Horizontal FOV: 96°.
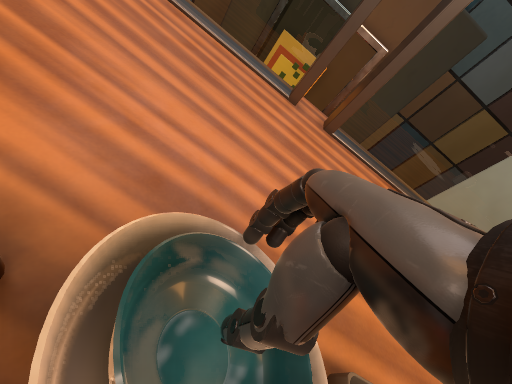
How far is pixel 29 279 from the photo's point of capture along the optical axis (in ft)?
0.485

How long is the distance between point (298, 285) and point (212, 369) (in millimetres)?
121

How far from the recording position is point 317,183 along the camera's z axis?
0.115 meters

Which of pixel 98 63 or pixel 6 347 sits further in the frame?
pixel 98 63

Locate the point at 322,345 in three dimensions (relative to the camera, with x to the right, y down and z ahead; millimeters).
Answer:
(70, 161, 241)

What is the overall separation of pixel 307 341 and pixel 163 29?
0.555 meters

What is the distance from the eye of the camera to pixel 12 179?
0.173 m

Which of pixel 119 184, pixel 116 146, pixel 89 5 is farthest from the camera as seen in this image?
pixel 89 5

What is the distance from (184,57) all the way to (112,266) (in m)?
0.422

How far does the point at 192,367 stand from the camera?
0.149 meters

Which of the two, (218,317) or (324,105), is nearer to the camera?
(218,317)

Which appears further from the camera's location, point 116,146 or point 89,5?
point 89,5

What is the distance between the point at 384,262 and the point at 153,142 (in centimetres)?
27.2

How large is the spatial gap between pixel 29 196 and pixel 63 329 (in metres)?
0.131

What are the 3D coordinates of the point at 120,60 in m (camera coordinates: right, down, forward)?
(-0.190, -0.185, 0.322)

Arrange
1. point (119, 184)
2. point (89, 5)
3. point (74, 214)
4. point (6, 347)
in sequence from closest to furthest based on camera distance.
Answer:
1. point (6, 347)
2. point (74, 214)
3. point (119, 184)
4. point (89, 5)

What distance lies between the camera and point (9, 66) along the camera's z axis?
22.4 cm

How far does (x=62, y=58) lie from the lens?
26.7 centimetres

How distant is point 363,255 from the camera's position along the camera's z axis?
0.224 ft

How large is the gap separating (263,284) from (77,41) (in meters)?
0.376

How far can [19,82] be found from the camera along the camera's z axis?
221mm

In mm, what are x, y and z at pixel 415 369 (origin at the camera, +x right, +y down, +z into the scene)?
(207, 230, 298)

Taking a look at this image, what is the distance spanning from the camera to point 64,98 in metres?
0.238
